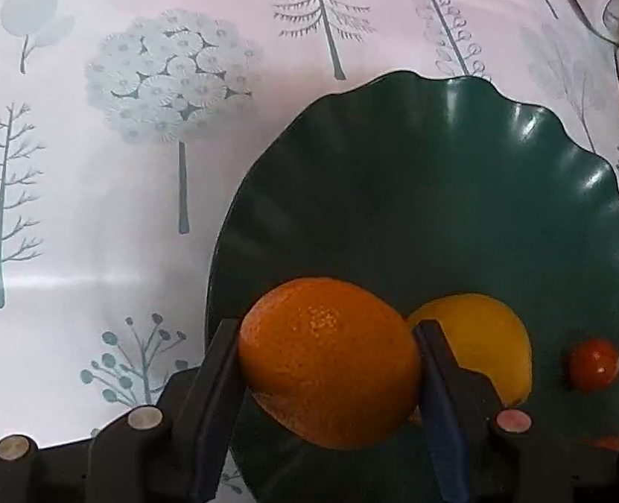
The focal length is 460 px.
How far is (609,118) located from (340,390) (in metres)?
0.308

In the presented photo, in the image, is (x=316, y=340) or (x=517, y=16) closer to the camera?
(x=316, y=340)

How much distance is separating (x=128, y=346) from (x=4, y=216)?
78 mm

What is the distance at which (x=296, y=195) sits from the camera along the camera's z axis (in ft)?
0.578

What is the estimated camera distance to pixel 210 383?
0.297 ft

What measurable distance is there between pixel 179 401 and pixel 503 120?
8.07 inches

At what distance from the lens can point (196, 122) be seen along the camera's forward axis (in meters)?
0.196

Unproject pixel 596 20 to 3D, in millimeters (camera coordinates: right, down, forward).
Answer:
(245, -193, 298)

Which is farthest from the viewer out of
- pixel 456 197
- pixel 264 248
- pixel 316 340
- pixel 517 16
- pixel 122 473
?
pixel 517 16

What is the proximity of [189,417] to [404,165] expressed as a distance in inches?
6.12

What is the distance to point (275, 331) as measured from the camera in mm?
100

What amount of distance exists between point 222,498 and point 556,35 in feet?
1.224

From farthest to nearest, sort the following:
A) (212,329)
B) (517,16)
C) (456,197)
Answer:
(517,16) > (456,197) > (212,329)

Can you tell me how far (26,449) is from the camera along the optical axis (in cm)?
6.8

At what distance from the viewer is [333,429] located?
0.099 metres

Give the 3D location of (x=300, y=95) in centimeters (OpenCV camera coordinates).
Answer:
(-0.5, -7.5, 21.4)

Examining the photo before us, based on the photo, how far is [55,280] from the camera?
0.526 ft

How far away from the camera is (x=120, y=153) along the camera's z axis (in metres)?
0.183

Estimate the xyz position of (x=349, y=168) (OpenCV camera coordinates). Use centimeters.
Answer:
(1.7, -3.5, 19.1)

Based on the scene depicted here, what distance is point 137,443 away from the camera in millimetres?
71

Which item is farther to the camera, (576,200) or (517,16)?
(517,16)

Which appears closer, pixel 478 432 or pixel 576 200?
pixel 478 432

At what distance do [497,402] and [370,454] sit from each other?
0.299ft
